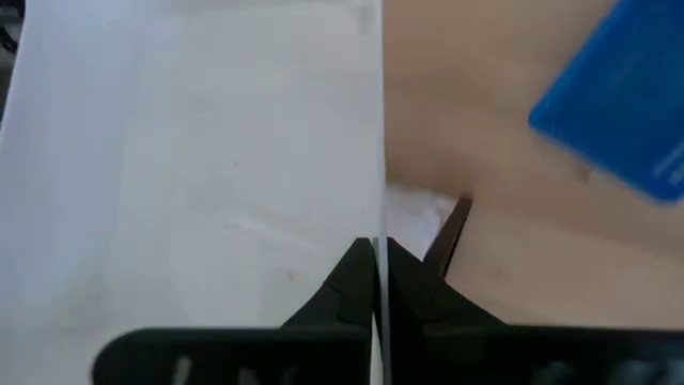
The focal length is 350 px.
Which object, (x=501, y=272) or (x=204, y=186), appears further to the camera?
(x=501, y=272)

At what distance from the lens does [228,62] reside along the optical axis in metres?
0.237

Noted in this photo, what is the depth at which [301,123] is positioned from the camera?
0.228m

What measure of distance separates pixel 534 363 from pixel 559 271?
348mm

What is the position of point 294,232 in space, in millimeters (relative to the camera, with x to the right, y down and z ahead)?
(-30, 26, 222)

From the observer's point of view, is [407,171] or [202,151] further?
[407,171]

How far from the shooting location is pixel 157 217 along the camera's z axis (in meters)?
0.230

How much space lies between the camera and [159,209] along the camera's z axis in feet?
0.758

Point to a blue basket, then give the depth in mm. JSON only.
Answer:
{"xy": [621, 108], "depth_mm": 281}

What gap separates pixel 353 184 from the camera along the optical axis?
22.1 cm

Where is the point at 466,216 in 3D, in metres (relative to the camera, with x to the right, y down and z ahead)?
(0.129, 0.025, 0.357)

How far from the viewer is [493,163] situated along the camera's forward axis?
335mm

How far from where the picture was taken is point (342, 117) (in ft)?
0.742

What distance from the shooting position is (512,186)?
0.330 metres

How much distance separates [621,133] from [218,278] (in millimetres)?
332

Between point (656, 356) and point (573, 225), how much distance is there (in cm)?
32.9

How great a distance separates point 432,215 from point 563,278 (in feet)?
0.439

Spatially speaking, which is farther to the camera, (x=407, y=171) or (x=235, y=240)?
(x=407, y=171)
